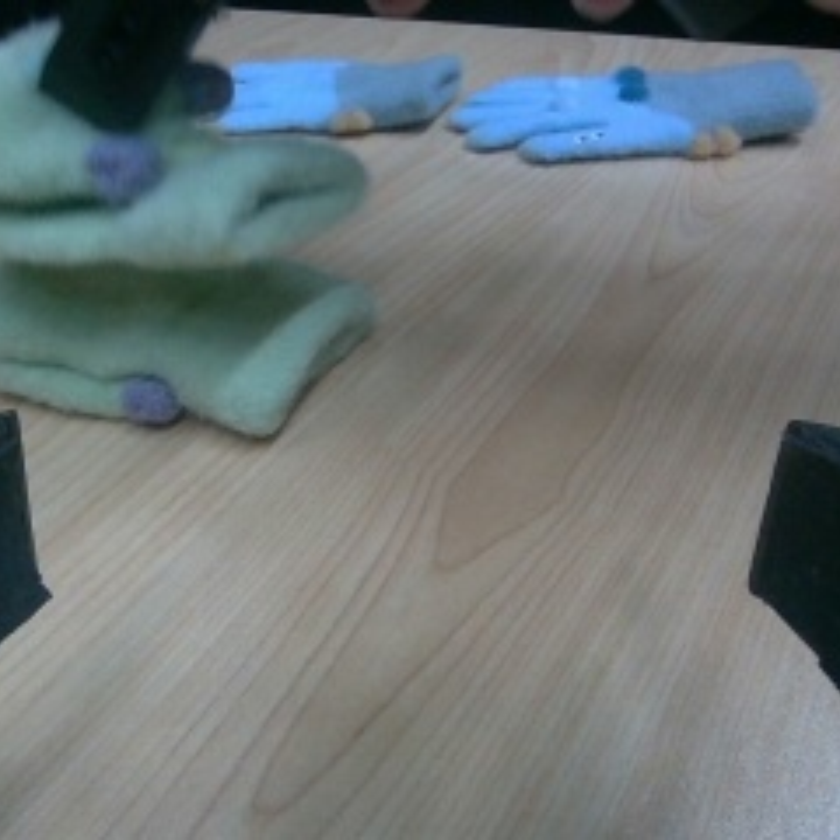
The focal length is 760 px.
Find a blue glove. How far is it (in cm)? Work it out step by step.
Location: (635, 113)
Edge pixels: (453, 122), (816, 105)
Span in pixels = sqrt((816 - 453)^2 + (122 - 105)^2) = 363 px
Physical span ≈ 14.0 cm
Depth = focal length * physical span / span in pixels = 760 * 14.0 / 363 = 29.3 cm
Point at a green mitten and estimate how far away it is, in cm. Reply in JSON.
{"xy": [127, 341], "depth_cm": 19.9}
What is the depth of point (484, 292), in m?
0.24
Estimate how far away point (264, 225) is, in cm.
17.8
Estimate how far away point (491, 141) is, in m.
0.31
